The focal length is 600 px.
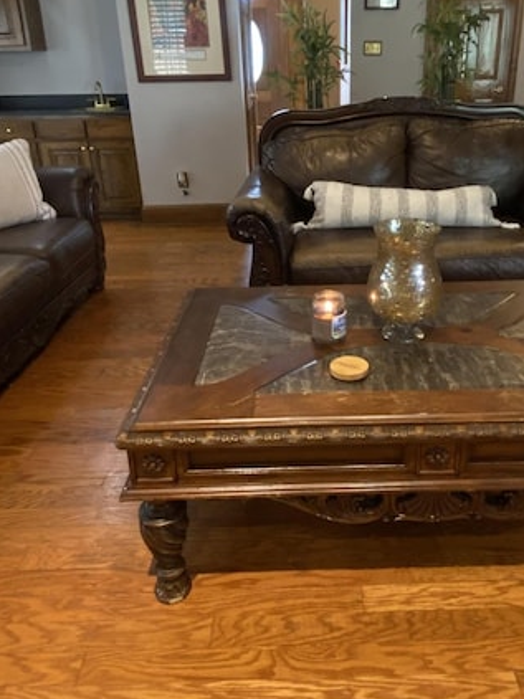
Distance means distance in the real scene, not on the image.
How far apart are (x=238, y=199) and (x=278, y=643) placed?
5.19ft

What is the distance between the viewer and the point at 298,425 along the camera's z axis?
1.29 m

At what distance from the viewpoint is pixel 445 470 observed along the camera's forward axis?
132 centimetres

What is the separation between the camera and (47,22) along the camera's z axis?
449 cm

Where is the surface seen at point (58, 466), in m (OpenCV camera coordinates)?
(-0.63, 0.35, 2.02)

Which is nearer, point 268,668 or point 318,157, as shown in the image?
point 268,668

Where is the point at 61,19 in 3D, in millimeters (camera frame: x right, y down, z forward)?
(-1525, -2564, 4470)

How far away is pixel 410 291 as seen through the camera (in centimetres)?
152

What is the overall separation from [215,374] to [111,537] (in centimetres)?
60

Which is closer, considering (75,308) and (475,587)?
(475,587)

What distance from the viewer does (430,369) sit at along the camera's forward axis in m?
1.42

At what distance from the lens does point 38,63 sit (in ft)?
15.2

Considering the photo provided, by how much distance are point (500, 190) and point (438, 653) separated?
2090 millimetres

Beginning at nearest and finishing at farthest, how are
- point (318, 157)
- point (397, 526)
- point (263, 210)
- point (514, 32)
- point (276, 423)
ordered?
point (276, 423), point (397, 526), point (263, 210), point (318, 157), point (514, 32)

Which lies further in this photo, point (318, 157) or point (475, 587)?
point (318, 157)

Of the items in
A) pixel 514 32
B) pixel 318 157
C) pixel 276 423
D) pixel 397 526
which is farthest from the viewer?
pixel 514 32

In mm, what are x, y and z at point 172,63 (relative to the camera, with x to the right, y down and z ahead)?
(-596, -1963, 3924)

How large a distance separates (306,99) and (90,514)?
12.2ft

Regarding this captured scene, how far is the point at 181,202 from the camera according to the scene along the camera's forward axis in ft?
14.3

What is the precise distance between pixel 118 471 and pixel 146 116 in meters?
2.95

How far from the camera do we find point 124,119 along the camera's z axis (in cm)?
421

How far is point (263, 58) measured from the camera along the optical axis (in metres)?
7.30

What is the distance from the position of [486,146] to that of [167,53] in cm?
235
